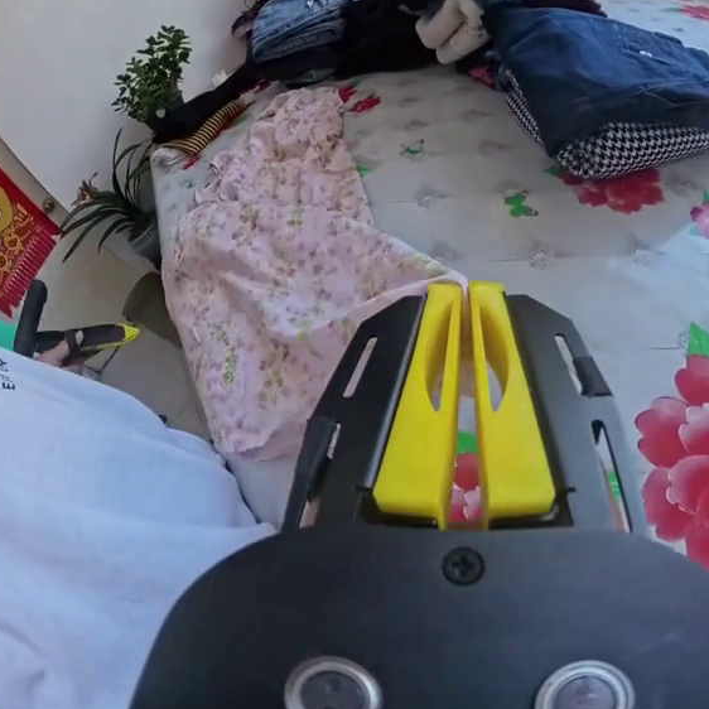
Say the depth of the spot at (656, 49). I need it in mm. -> About 262 mm.
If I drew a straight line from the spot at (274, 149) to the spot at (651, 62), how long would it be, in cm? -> Roughly 81.7 cm.
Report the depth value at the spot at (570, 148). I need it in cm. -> The spot at (570, 148) sits about 35.4 cm away.
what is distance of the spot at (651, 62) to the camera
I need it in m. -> About 0.227 m from the camera.
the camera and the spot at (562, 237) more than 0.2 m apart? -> Yes.
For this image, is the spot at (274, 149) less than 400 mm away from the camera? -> No.
